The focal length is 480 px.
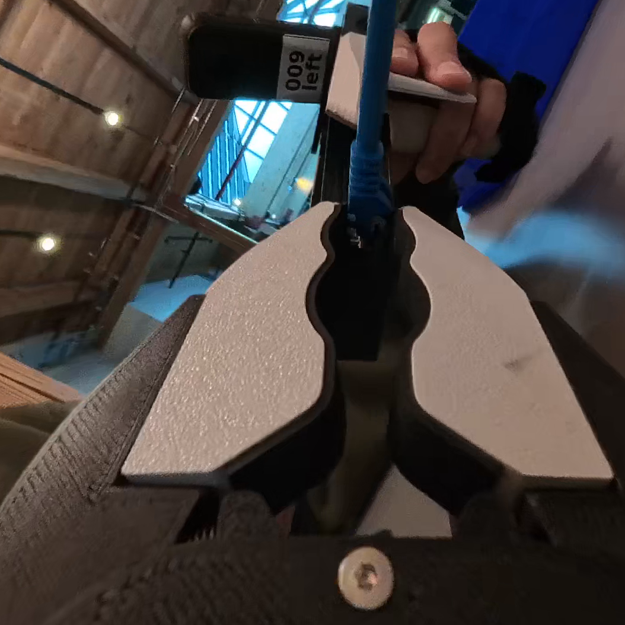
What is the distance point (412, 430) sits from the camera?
0.073 m

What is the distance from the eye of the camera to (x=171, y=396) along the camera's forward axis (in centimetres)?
8.0

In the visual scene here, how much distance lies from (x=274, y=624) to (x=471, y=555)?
0.021 meters

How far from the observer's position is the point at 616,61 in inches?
11.00

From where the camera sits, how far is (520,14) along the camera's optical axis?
1.264 ft

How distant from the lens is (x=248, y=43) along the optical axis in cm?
24.8

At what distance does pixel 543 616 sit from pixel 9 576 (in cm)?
5.8

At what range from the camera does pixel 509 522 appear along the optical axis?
0.060 m

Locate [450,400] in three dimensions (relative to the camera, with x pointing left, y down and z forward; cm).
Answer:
(-2.2, 1.3, 7.5)

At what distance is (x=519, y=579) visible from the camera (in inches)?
2.06

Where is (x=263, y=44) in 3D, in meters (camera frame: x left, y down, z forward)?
(0.026, -0.149, 0.251)

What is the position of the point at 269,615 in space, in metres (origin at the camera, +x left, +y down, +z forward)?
(0.004, 0.029, 0.053)

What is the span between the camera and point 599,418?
7.0 centimetres

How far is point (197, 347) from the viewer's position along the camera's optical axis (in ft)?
0.286
